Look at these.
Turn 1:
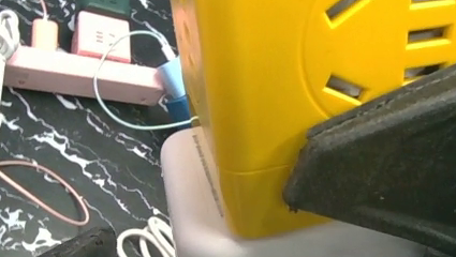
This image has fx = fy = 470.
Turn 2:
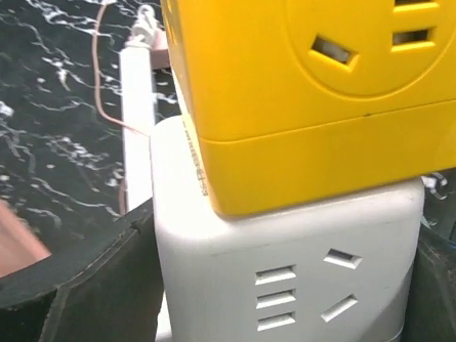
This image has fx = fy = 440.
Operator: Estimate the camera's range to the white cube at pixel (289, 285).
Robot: 96 mm
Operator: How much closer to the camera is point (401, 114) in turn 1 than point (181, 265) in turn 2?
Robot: 23 mm
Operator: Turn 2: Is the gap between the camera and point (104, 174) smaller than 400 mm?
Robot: no
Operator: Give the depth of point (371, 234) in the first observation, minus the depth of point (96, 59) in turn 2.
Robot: -508 mm
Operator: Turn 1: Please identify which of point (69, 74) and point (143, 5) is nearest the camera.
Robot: point (69, 74)
